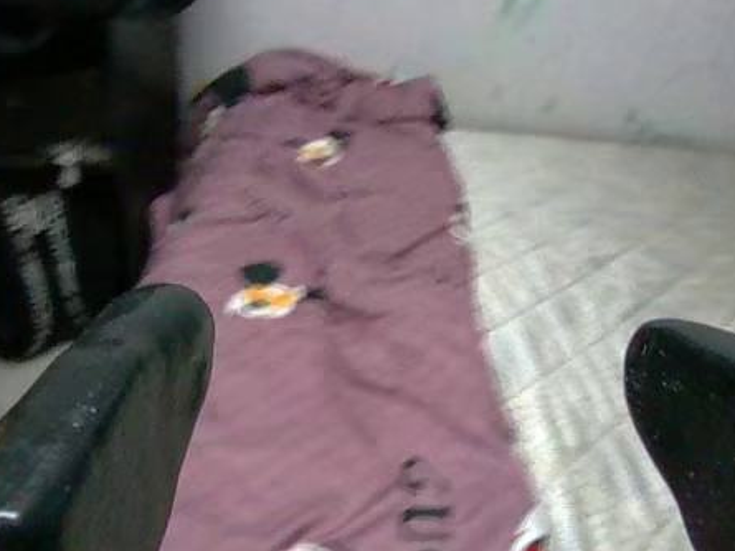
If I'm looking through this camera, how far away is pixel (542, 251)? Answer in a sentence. The depth is 101.3 centimetres.
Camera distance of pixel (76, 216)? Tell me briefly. Roughly 122.1 centimetres.
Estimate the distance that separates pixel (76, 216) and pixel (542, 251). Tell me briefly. Somewhere around 81.8 centimetres.
